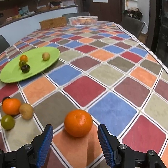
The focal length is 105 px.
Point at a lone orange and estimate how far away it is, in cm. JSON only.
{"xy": [78, 122], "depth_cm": 13.0}
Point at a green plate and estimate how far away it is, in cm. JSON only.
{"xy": [40, 69], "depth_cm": 25.5}
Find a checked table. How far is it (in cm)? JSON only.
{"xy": [124, 86], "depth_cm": 20.5}
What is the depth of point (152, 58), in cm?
28.2
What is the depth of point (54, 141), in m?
0.15
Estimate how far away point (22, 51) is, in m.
0.45
